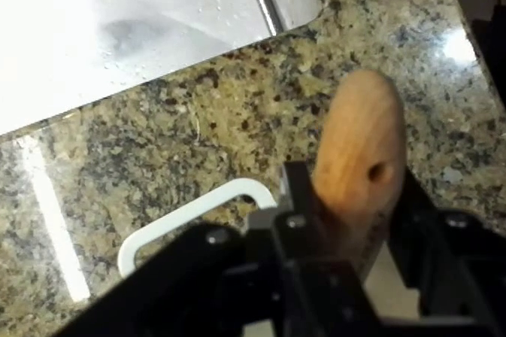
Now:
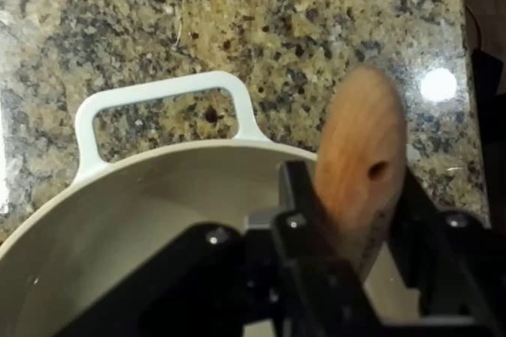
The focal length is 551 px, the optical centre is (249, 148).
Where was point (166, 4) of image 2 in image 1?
[178, 105]
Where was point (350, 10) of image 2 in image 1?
[353, 54]
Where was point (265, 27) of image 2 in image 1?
[276, 97]
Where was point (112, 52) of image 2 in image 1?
[141, 164]
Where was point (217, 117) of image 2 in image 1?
hidden
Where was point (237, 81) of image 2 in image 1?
[259, 183]
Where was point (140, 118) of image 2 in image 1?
hidden
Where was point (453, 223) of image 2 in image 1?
on the gripper
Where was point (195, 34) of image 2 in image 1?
[212, 124]
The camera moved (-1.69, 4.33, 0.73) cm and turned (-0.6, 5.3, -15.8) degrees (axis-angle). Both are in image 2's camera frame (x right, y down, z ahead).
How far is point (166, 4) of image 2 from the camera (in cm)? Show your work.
Match in image 1: (178, 105)
Lens distortion: small
Corrected for the turn = (178, 105) rotated by (0.6, -5.3, 15.8) degrees = (142, 73)
Parallax in y = 73 - 4 = 69 px
Pixels from centre = 73 - 148 = -75 px
Depth = (focal length * move down - pixels from centre * move ahead) / parallax = (551 * 4.33 - (-75) * 0.73) / 69 = (2385.83 - (-54.75)) / 69 = 2440.58 / 69 = 35.4 cm
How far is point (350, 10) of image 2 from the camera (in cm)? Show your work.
Match in image 1: (353, 54)
Lens distortion: small
Corrected for the turn = (353, 54) rotated by (0.6, -5.3, 15.8) degrees = (324, 74)
Parallax in y = 74 - 10 = 64 px
Pixels from centre = 74 - 148 = -74 px
Depth = (focal length * move down - pixels from centre * move ahead) / parallax = (551 * 4.33 - (-74) * 0.73) / 64 = (2385.83 - (-54.02)) / 64 = 2439.85 / 64 = 38.1 cm
